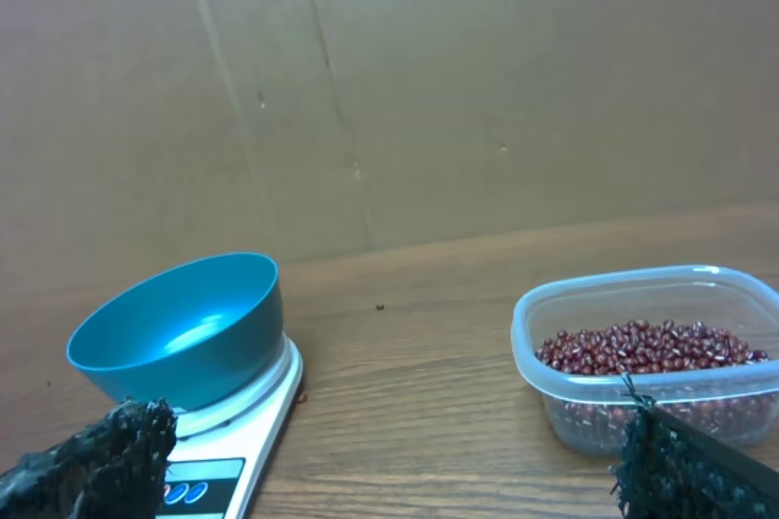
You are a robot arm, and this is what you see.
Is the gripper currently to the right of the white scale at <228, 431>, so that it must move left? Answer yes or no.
yes
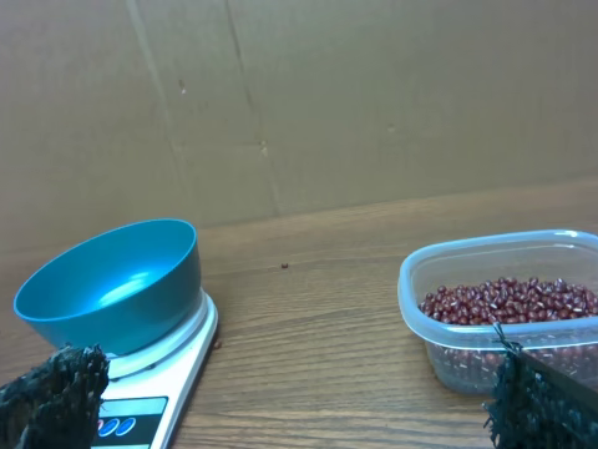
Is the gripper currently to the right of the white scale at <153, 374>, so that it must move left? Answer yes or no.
yes
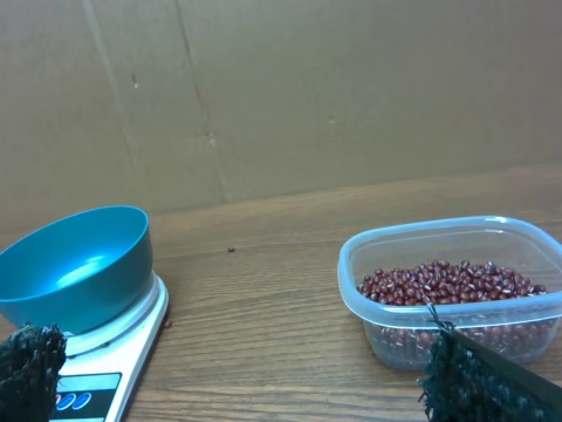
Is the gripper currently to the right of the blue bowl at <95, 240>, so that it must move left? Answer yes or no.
yes
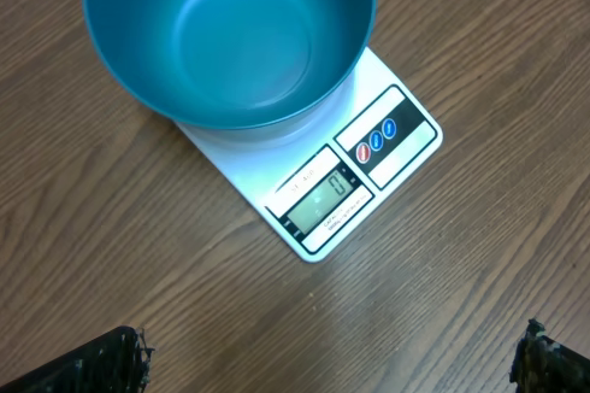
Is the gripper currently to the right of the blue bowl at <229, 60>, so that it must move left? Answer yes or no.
yes
